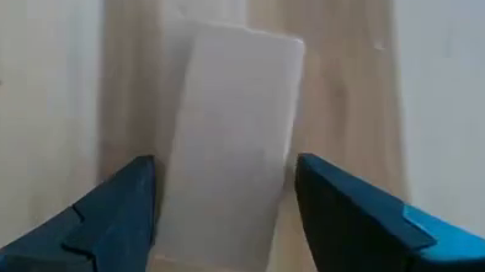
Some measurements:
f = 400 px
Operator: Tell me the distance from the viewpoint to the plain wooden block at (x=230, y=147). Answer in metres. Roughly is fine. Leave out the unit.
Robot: 0.11
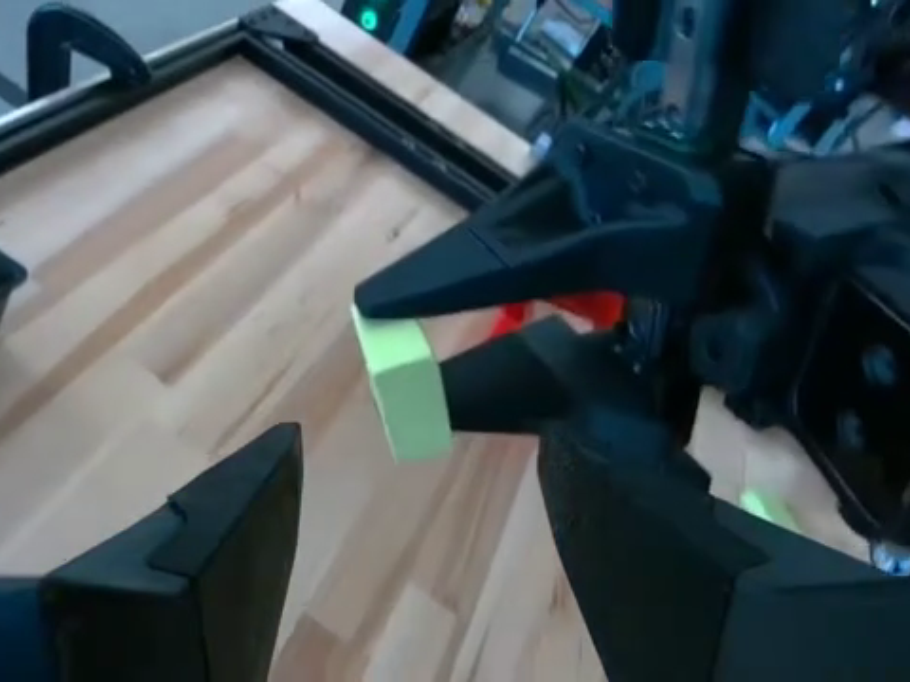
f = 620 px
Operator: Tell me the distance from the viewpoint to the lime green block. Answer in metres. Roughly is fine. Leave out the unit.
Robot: 0.14
